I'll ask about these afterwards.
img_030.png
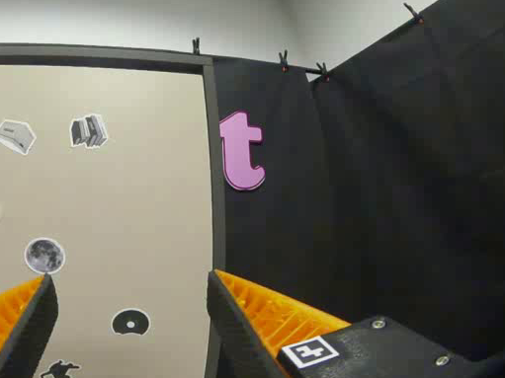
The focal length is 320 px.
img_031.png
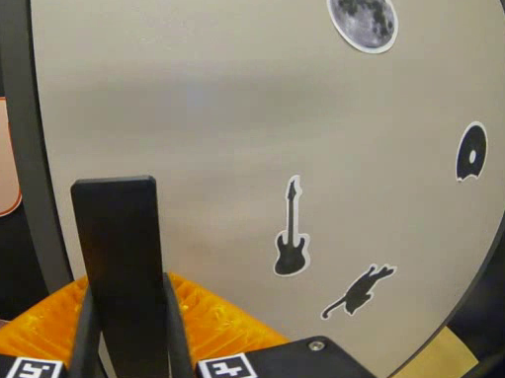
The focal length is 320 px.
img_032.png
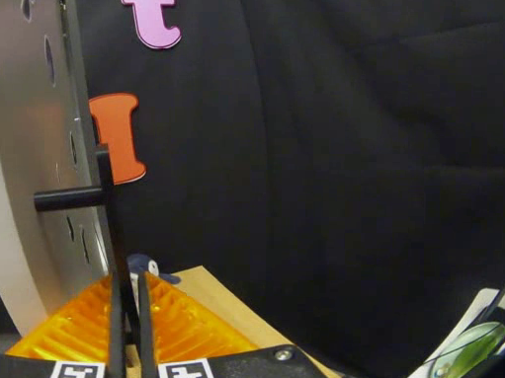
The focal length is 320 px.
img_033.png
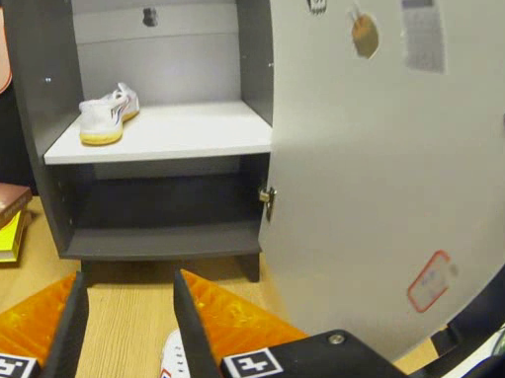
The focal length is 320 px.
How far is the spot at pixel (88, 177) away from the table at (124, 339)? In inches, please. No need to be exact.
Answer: A string stretched from the spot at pixel (88, 177) to the table at (124, 339) would measure 14 inches.
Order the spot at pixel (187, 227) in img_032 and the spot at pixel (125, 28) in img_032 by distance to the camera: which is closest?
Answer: Of the spot at pixel (187, 227) in img_032 and the spot at pixel (125, 28) in img_032, the shallower in depth is the spot at pixel (125, 28) in img_032.
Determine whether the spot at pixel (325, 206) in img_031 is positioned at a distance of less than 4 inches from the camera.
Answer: No.
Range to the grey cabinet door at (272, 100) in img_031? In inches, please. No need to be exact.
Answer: The distance from the camera to the grey cabinet door at (272, 100) in img_031 is 6 inches.
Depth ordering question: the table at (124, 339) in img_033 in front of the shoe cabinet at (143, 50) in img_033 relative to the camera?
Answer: Yes.
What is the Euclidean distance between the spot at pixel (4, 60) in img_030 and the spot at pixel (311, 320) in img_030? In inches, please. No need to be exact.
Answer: The distance of the spot at pixel (4, 60) in img_030 from the spot at pixel (311, 320) in img_030 is about 18 inches.
